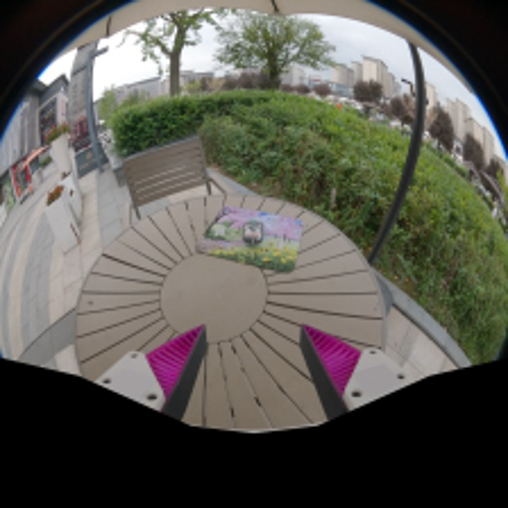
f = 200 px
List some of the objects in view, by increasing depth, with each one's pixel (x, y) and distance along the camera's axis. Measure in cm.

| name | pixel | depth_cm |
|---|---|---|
| floral placemat | [268, 241] | 54.4 |
| brown slatted chair | [153, 173] | 97.1 |

